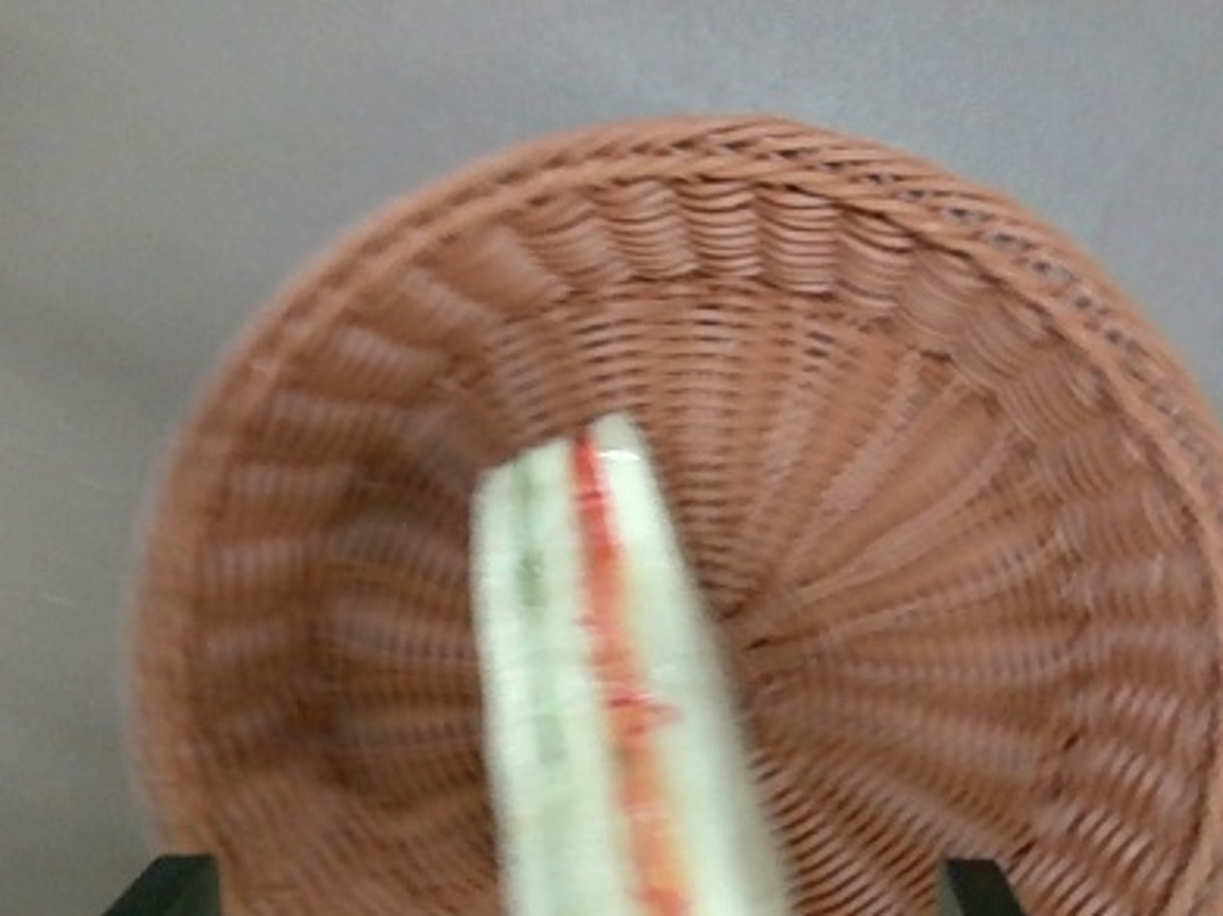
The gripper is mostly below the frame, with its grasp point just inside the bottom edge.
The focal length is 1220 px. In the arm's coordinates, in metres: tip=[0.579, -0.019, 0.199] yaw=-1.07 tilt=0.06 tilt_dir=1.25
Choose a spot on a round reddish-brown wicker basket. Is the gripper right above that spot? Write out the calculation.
Round reddish-brown wicker basket: pixel (1018, 570)
Spot straight below the gripper: (644, 654)
Error right in the picture ≈ 0.100 m
Error up in the picture ≈ 0.007 m
Picture right, in the arm's axes = (cos(yaw), sin(yaw)) = (cos(-1.07), sin(-1.07)) = (0.480, -0.877)
Picture up, in the arm's axes = (-sin(yaw), cos(yaw)) = (0.877, 0.480)
Move = error right × picture right + error up × picture up = 0.100 × (0.480, -0.877) + 0.007 × (0.877, 0.480) = (0.054, -0.084) m
Goal = tip + move = (0.579, -0.019) + (0.054, -0.084) = (0.633, -0.103) m
Length of the move = √(0.054² + (-0.084)²) = 0.100 m
Lined up (within 0.02 m)? 0.100 ≥ 0.02, so no
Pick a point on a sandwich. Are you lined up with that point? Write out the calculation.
Sandwich: pixel (617, 748)
Spot straight below the gripper: (644, 654)
Error right in the picture ≈ -0.005 m
Error up in the picture ≈ -0.018 m
Picture right, in the arm's axes = (cos(yaw), sin(yaw)) = (cos(-1.07), sin(-1.07)) = (0.480, -0.877)
Picture up, in the arm's axes = (-sin(yaw), cos(yaw)) = (0.877, 0.480)
Move = error right × picture right + error up × picture up = -0.005 × (0.480, -0.877) + (-0.018) × (0.877, 0.480) = (-0.018, -0.004) m
Goal = tip + move = (0.579, -0.019) + (-0.018, -0.004) = (0.561, -0.023) m
Length of the move = √((-0.018)² + (-0.004)²) = 0.018 m
Lined up (within 0.02 m)? 0.018 < 0.02, so yes
